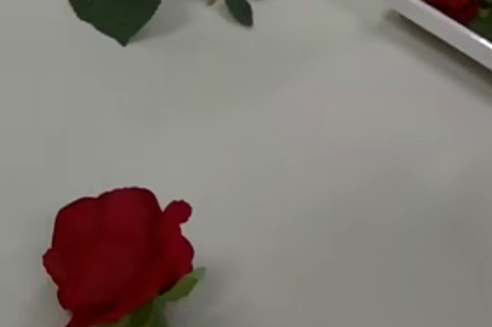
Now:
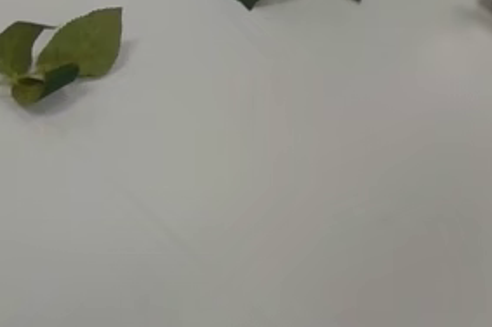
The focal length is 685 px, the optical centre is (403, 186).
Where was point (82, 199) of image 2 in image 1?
out of view
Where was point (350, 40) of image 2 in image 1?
[240, 69]
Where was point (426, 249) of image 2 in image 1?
[330, 287]
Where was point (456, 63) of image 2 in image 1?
[360, 82]
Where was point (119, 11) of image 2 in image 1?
out of view
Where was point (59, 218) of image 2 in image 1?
out of view
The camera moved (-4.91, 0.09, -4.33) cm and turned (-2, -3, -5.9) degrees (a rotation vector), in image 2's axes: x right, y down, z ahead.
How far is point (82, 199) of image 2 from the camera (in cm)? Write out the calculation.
Same point in image 1: out of view, so can't triangulate
Depth: about 42.2 cm
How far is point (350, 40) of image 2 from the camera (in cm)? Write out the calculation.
Same point in image 1: (240, 69)
Lens distortion: small
With the camera's turn undone = (240, 69) rotated by (2, 3, 5.9) degrees = (290, 31)
Parallax in x = 290 - 350 = -60 px
Pixels from centre = 290 - 403 = -113 px
Depth = (focal length * move right - pixels from centre * move ahead) / parallax = (685 * (-4.91) - (-113) * (-4.33)) / (-60) = (-3363.35 - 489.29) / (-60) = -3852.64 / (-60) = 64.2 cm
